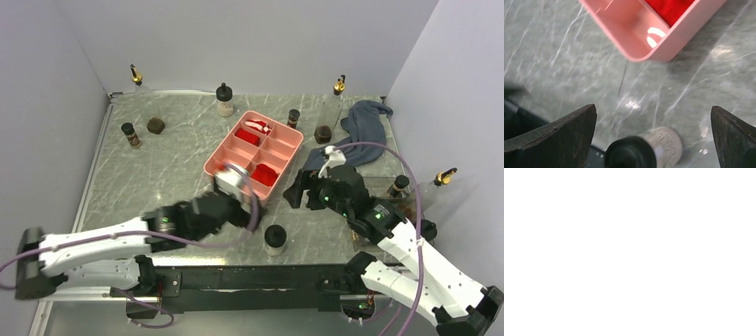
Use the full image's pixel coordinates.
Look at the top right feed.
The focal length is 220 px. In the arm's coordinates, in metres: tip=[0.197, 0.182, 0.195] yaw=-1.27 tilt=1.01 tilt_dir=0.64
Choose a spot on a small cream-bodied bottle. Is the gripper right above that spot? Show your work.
Small cream-bodied bottle: at (642, 158)
Where the gripper would land: (718, 102)
Offset right in the image ~ -0.057 m
Offset up in the image ~ -0.058 m
Image right, in the arm's axes = (cos(yaw), sin(yaw)) = (cos(-1.27), sin(-1.27)) = (0.296, -0.955)
Image up, in the arm's axes = (-sin(yaw), cos(yaw)) = (0.955, 0.296)
Move = offset right * image right + offset up * image up = -0.057 * (0.296, -0.955) + (-0.058) * (0.955, 0.296) = (-0.072, 0.037) m
New position = tip + move = (0.197, 0.182) + (-0.072, 0.037) = (0.125, 0.219) m
Length of the move = sqrt((-0.072)**2 + 0.037**2) = 0.081 m
Lined up (within 0.02 m)? 0.081 >= 0.02, so no
